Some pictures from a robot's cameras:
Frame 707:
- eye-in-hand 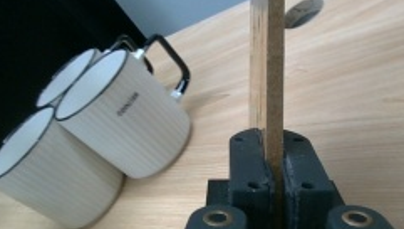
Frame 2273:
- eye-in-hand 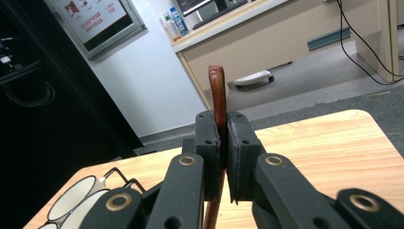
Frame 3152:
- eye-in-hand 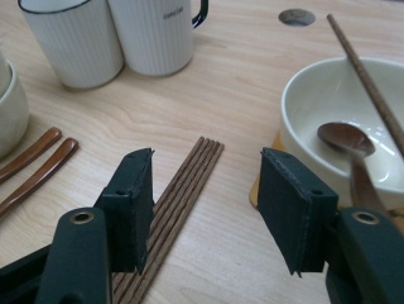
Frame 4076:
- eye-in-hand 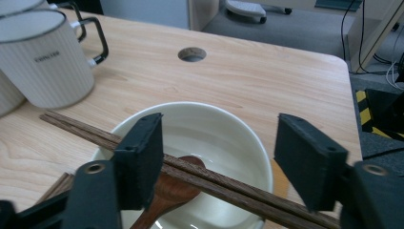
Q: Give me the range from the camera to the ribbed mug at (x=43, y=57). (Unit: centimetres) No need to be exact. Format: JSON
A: {"result_cm": 22}
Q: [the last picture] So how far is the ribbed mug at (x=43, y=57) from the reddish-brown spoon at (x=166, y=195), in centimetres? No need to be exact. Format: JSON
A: {"result_cm": 20}
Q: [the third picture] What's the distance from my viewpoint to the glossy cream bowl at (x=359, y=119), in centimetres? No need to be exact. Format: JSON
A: {"result_cm": 24}
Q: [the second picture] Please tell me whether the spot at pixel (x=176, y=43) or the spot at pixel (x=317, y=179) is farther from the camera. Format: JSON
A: {"result": "spot at pixel (x=176, y=43)"}
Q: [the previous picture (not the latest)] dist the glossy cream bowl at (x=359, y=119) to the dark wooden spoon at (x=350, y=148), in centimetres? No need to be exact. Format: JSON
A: {"result_cm": 6}
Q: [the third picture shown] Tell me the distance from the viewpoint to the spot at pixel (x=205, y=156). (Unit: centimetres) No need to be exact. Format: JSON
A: {"result_cm": 25}
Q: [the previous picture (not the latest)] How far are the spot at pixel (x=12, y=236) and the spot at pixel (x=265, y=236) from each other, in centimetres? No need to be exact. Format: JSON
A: {"result_cm": 20}
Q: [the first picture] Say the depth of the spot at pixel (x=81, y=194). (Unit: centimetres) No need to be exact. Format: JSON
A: {"result_cm": 34}
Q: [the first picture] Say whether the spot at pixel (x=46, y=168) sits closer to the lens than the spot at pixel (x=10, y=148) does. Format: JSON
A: {"result": true}
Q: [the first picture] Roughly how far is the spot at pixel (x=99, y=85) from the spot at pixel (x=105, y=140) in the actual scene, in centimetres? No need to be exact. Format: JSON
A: {"result_cm": 7}
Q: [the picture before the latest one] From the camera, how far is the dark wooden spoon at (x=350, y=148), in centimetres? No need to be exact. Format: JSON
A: {"result_cm": 20}
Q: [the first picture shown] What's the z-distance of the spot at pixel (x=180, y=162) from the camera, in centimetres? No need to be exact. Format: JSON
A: {"result_cm": 34}
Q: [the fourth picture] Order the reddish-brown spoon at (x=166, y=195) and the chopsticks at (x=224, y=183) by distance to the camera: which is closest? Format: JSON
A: {"result": "chopsticks"}
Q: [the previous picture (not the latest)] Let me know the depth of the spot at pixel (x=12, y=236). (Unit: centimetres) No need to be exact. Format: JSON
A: {"result_cm": 21}
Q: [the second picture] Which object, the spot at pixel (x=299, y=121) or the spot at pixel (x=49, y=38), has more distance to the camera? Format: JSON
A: {"result": "spot at pixel (x=49, y=38)"}
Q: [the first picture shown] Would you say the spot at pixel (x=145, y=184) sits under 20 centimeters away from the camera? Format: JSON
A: {"result": false}
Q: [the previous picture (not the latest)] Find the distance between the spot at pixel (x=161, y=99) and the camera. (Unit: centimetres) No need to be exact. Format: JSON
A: {"result_cm": 30}
